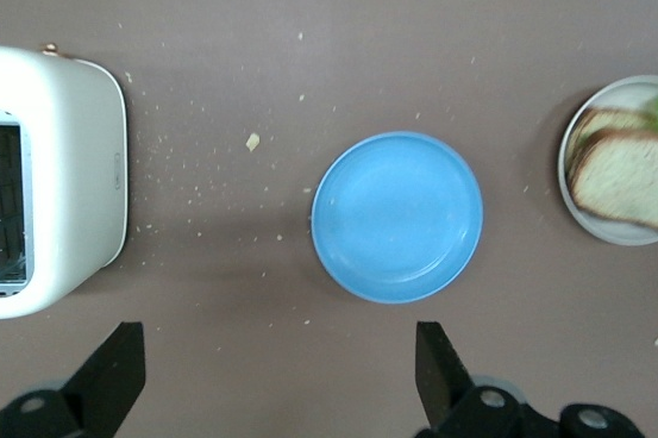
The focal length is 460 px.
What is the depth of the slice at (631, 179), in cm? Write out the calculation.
Physical size ≈ 10.5 cm
Edges: (622, 221), (643, 131)
Size in the image = √((643 - 622)² + (221 - 131)²) = 92 px
Distance from the camera = focal length × physical size / size in the image = 460 × 10.5 / 92 = 52.5 cm
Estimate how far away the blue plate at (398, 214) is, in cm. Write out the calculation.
Physical size ≈ 19.9 cm
Edges: (397, 132), (397, 302)
Size in the image = 302 - 132 = 170 px
Distance from the camera = focal length × physical size / size in the image = 460 × 19.9 / 170 = 53.8 cm
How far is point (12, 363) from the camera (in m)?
0.534
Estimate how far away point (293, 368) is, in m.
0.559
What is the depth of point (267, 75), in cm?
52.3
